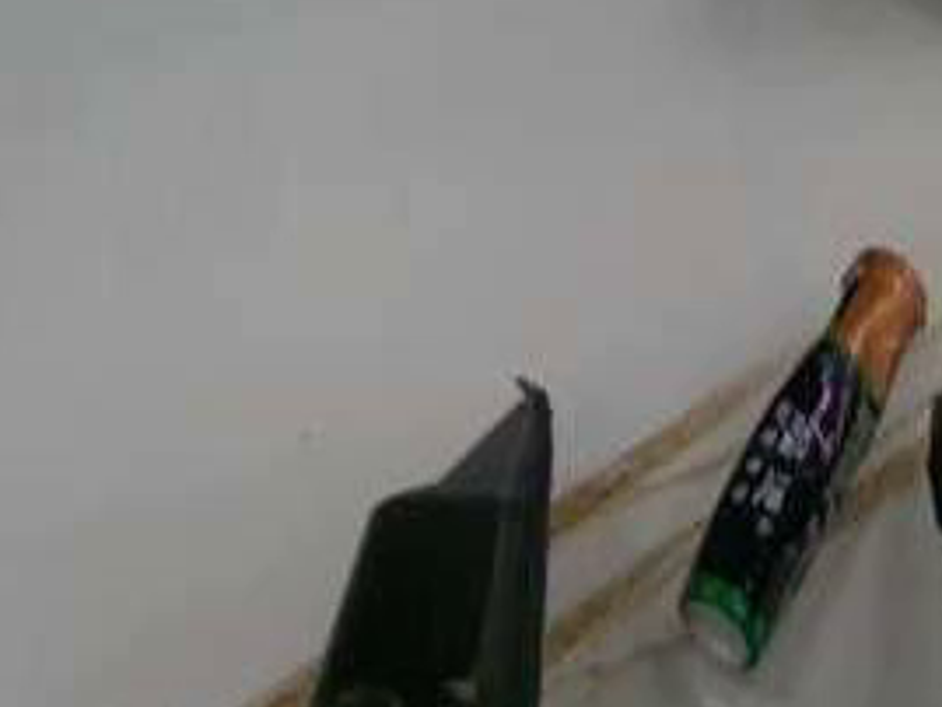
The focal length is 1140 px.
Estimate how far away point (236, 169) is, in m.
0.175
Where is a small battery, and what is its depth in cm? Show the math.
Pixel: (800, 460)
Opposite edges: (753, 428), (852, 480)
Size in the image = sqrt((852 - 753)^2 + (480 - 428)^2) = 112 px
Physical size ≈ 1.3 cm
Distance from the camera = focal length * physical size / size in the image = 1140 * 1.3 / 112 = 13.2 cm
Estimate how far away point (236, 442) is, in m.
0.152
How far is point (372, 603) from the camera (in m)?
0.102
